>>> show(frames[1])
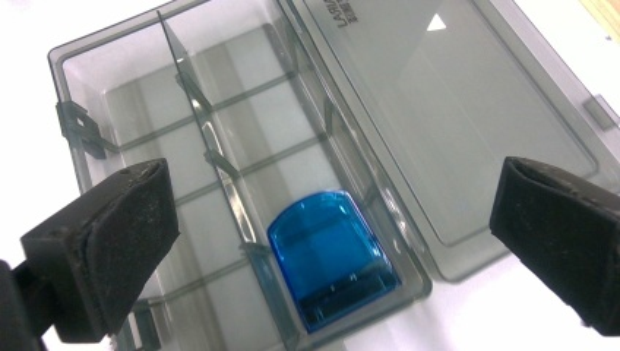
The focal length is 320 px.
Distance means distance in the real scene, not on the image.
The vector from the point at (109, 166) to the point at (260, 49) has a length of 4.9 in.
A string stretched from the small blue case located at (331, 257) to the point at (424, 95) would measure 4.6 in.
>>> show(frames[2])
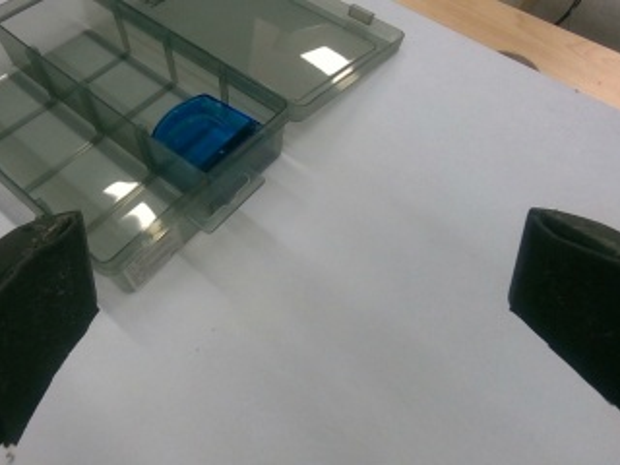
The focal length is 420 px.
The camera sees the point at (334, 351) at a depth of 8.2 in.
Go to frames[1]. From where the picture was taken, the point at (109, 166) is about 7.8 in away.
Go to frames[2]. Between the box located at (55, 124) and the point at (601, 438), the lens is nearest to the point at (601, 438).
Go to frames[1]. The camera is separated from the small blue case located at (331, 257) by 6.1 in.
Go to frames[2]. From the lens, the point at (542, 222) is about 3.2 in away.
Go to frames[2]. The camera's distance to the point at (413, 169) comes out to 10.7 in.
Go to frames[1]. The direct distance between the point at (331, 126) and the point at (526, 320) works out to 5.7 in.
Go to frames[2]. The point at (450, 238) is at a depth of 9.7 in.
